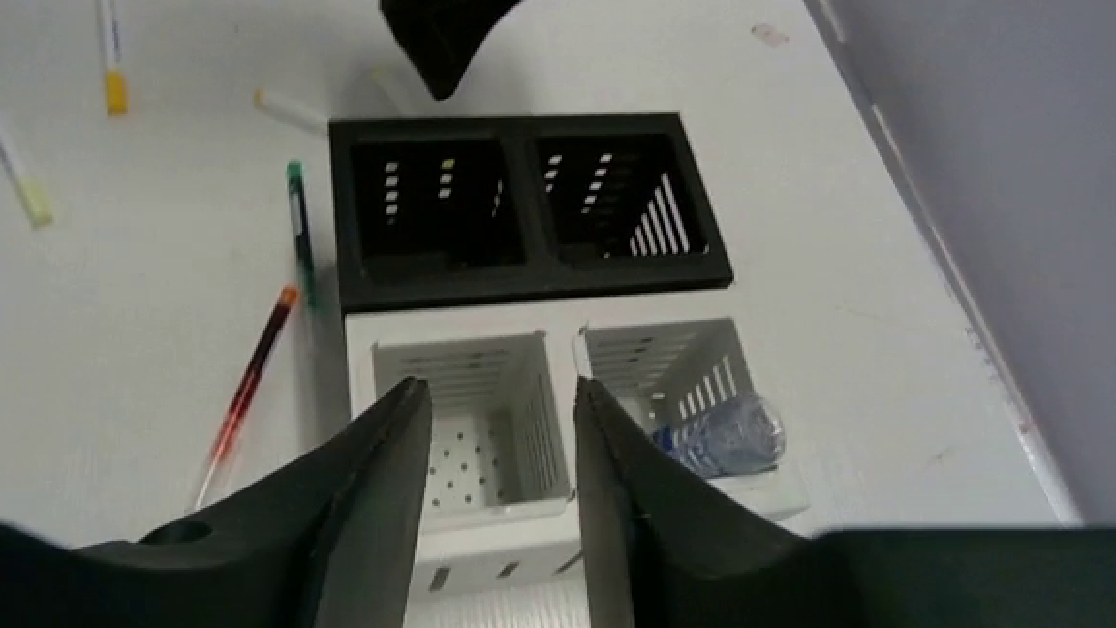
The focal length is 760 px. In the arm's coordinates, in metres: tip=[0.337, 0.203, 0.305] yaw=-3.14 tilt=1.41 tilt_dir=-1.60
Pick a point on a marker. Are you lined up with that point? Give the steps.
Marker: pixel (35, 202)
Spot straight below the gripper: (439, 570)
Gap right in the picture ≈ -0.257 m
Gap up in the picture ≈ 0.230 m
Picture right, in the arm's axes = (cos(yaw), sin(yaw)) = (cos(-3.14), sin(-3.14)) = (-1.000, -0.002)
Picture up, in the arm's axes = (-sin(yaw), cos(yaw)) = (0.002, -1.000)
Move = gap right · picture right + gap up · picture up = -0.257 · (-1.000, -0.002) + 0.230 · (0.002, -1.000) = (0.257, -0.229) m
Goal = tip + move = (0.337, 0.203) + (0.257, -0.229) = (0.594, -0.026) m
Distance to move = √(0.257² + (-0.229)²) = 0.344 m
Lined up (within 0.02 m)? 0.344 ≥ 0.02, so no
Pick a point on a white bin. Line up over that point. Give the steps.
White bin: pixel (669, 371)
Spot straight below the gripper: (439, 570)
Gap right in the picture ≈ 0.122 m
Gap up in the picture ≈ 0.123 m
Picture right, in the arm's axes = (cos(yaw), sin(yaw)) = (cos(-3.14), sin(-3.14)) = (-1.000, -0.002)
Picture up, in the arm's axes = (-sin(yaw), cos(yaw)) = (0.002, -1.000)
Move = gap right · picture right + gap up · picture up = 0.122 · (-1.000, -0.002) + 0.123 · (0.002, -1.000) = (-0.122, -0.123) m
Goal = tip + move = (0.337, 0.203) + (-0.122, -0.123) = (0.215, 0.080) m
Distance to move = √((-0.122)² + (-0.123)²) = 0.173 m
Already lined up (within 0.02 m)? 0.173 ≥ 0.02, so no
